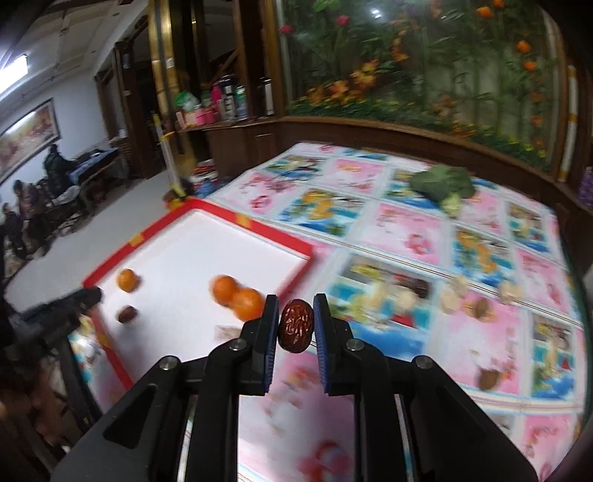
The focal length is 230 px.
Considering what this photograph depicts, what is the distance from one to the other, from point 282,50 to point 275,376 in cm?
161.3

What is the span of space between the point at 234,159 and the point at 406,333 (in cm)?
162.4

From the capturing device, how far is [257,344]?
7.4 centimetres

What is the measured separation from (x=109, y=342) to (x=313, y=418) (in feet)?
0.801

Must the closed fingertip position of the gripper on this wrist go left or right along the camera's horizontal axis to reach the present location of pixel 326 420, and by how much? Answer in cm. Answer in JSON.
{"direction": "right", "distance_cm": 2.6}

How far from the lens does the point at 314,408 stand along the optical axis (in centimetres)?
15.7

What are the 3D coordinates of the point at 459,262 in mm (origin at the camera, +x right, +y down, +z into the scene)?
(234, 26, 261)

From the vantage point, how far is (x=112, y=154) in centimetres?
250.6

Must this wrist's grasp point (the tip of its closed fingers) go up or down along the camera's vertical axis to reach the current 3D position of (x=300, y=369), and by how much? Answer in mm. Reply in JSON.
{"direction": "down", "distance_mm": 79}

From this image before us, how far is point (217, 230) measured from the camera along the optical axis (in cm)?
35.0

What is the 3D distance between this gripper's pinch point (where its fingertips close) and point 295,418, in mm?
112

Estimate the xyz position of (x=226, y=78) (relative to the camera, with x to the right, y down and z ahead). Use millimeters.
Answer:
(-543, -1334, 1421)

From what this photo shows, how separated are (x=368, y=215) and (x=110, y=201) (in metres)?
3.802

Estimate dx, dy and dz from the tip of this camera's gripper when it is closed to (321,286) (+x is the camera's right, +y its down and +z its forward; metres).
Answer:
(0.031, 0.012, 0.134)

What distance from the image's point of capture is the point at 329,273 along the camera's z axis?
10.87 inches

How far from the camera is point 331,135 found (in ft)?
3.997

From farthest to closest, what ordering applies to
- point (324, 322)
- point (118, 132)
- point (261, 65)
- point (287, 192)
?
point (118, 132) > point (261, 65) > point (287, 192) > point (324, 322)

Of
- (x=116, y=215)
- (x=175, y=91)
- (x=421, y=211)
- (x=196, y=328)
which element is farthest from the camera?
(x=116, y=215)

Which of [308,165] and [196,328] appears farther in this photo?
[308,165]

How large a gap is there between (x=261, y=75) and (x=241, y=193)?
4.542 ft

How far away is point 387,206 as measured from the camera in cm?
38.3

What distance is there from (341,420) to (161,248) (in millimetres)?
342

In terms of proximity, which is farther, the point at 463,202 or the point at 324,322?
the point at 463,202

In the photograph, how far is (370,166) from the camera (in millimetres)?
493

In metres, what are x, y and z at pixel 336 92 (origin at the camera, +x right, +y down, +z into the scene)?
(0.246, -0.878, 1.093)

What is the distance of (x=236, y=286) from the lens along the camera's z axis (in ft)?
0.767

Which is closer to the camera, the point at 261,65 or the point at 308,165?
the point at 308,165
